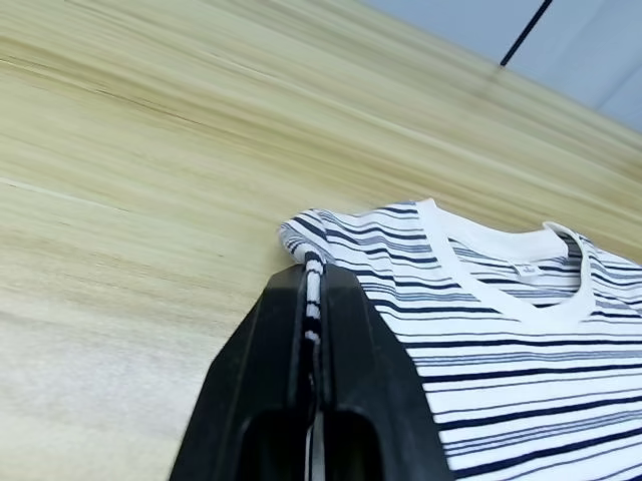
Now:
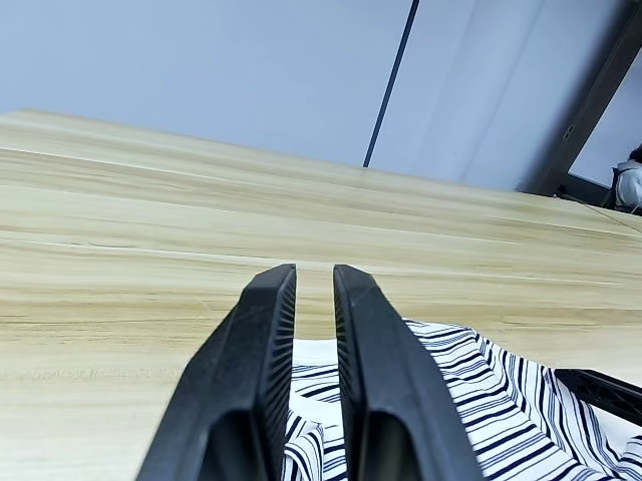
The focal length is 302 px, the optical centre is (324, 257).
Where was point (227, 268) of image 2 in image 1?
[369, 127]
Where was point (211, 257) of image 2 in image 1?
[352, 110]
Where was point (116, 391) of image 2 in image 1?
[280, 211]
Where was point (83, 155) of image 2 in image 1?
out of view
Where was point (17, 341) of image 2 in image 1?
[174, 133]
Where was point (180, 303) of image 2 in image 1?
[328, 147]
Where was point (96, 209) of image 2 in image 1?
[230, 27]
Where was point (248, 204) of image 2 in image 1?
[382, 67]
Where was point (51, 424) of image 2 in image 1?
[222, 222]
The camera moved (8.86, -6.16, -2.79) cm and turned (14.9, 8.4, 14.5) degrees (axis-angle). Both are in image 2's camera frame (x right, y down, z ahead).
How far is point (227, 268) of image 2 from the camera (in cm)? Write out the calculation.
Same point in image 1: (369, 127)
Lens distortion: small
Without the rotation = (369, 127) rotated by (-14.9, -8.4, -14.5) degrees = (301, 211)
Parallax in x = 301 - 227 = 74 px
Pixels from centre = 301 - 324 = -23 px
Depth = (focal length × move right - pixels from centre × move ahead) / parallax = (302 × 8.86 - (-23) × (-2.79)) / 74 = (2675.72 - 64.17) / 74 = 2611.55 / 74 = 35.3 cm
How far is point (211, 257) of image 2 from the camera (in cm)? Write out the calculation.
Same point in image 1: (352, 110)
Lens distortion: small
Without the rotation = (352, 110) rotated by (-14.9, -8.4, -14.5) degrees = (282, 200)
Parallax in x = 282 - 211 = 71 px
Pixels from centre = 282 - 324 = -42 px
Depth = (focal length × move right - pixels from centre × move ahead) / parallax = (302 × 8.86 - (-42) × (-2.79)) / 71 = (2675.72 - 117.18) / 71 = 2558.54 / 71 = 36.0 cm
